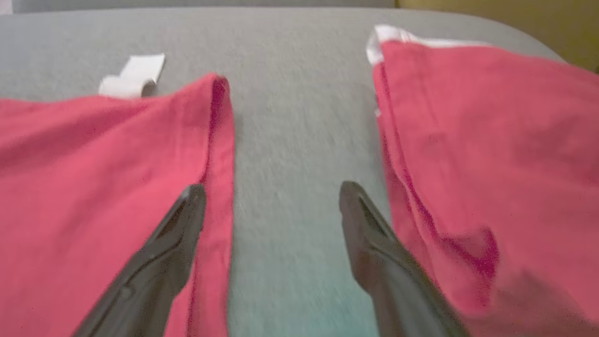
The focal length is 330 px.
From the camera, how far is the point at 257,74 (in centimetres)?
22.5

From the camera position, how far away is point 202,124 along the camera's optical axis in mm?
175

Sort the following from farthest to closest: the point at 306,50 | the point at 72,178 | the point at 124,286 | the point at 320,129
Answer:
the point at 306,50
the point at 320,129
the point at 72,178
the point at 124,286

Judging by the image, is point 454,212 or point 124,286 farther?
point 454,212

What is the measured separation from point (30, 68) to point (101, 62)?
49mm

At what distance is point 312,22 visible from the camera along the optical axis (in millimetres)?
289

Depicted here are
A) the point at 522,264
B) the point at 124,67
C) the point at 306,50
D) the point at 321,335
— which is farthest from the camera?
the point at 306,50

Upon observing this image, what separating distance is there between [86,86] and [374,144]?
185 millimetres

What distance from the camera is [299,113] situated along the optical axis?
0.203 m

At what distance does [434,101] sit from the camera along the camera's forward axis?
157 millimetres

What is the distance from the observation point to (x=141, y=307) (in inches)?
2.54

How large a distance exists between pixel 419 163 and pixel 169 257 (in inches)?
4.27

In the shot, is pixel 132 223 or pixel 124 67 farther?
pixel 124 67

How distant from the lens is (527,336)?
13.5cm

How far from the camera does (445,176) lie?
14.0 centimetres

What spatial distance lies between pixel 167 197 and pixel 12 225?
0.073m

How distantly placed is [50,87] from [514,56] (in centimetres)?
27.1

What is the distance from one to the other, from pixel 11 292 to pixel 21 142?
2.93 inches

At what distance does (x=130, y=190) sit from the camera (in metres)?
0.155

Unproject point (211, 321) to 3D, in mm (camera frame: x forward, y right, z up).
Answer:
(128, -35, -61)

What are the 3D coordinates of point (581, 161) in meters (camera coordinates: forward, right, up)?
(0.154, 0.124, 0.003)

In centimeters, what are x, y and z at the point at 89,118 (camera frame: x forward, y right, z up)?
(16.8, -11.3, 2.7)
